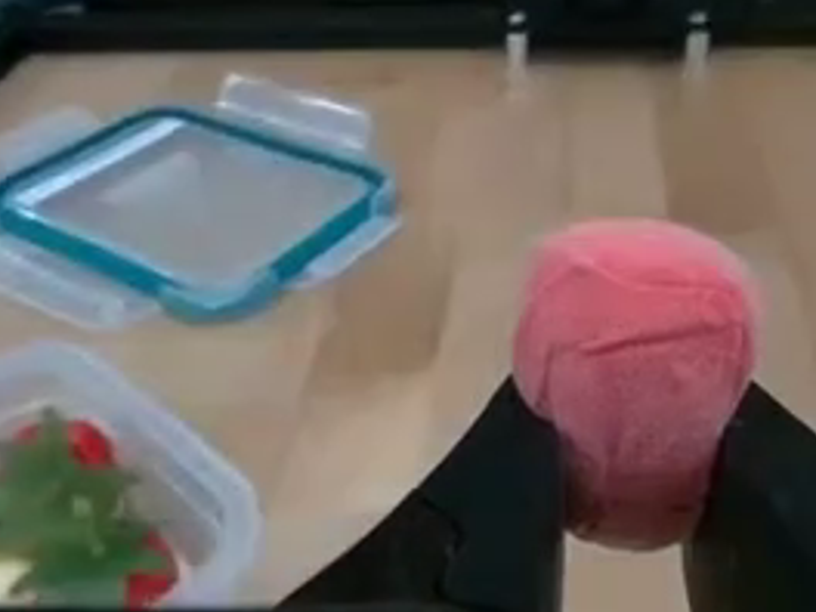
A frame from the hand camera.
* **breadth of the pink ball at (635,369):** 2 centimeters
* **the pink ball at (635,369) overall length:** 3 centimeters
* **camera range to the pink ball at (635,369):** 9 centimeters
